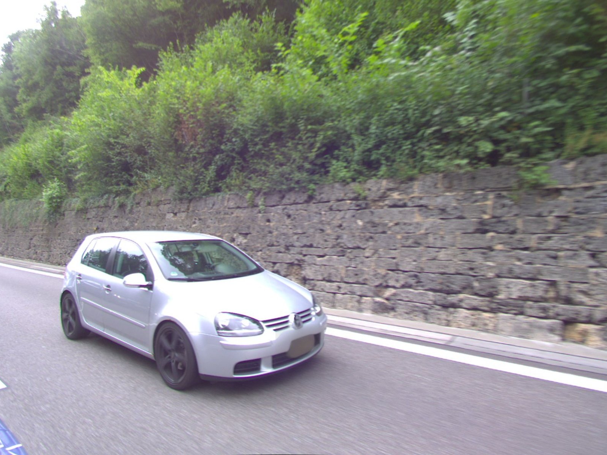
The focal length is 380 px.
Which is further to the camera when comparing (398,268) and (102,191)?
(102,191)

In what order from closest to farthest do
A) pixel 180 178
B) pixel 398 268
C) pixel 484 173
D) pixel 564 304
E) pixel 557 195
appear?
pixel 564 304 → pixel 557 195 → pixel 484 173 → pixel 398 268 → pixel 180 178

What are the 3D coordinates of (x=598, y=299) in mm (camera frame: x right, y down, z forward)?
(3358, 796, 4519)

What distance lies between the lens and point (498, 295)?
5185mm

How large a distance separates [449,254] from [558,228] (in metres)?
1.33

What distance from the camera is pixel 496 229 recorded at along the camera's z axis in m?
5.38

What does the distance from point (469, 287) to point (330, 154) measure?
13.0 ft

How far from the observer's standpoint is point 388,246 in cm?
623

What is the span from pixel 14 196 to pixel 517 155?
93.8 feet

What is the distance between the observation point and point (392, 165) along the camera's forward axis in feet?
22.1

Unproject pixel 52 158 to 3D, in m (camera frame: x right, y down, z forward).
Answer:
(-12.04, -3.21, 17.50)

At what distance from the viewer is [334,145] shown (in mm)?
7778

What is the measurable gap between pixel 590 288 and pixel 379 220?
2895 mm

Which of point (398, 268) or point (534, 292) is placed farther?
point (398, 268)

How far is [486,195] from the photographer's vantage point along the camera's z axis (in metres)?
5.57

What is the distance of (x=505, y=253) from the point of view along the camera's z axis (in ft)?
17.0

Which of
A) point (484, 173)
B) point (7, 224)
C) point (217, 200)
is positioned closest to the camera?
point (484, 173)

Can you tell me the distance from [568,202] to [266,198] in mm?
5287

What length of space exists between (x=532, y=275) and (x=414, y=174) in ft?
7.28

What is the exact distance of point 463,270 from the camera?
550 centimetres

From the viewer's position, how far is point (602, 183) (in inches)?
186

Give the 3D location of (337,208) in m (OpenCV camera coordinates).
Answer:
(0.62, -0.35, 7.07)

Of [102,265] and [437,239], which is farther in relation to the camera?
[437,239]
